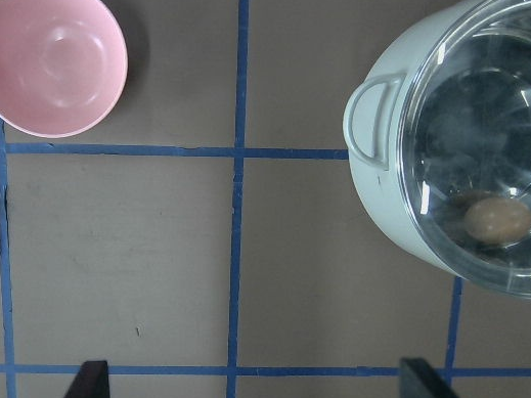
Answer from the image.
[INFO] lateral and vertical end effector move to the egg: right 24 cm; up 1 cm
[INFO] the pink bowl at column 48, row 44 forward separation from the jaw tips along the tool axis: 31 cm
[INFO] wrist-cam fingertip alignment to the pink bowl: left 17 cm; up 17 cm
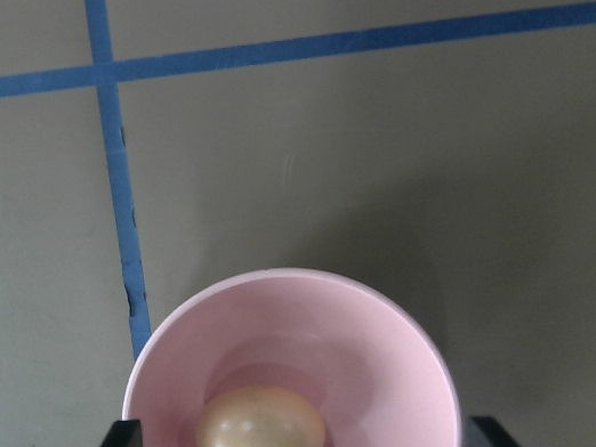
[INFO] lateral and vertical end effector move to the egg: left 1 cm; down 3 cm
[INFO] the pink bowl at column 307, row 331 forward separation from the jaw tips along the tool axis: 9 cm
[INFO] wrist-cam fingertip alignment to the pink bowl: right 1 cm; up 0 cm
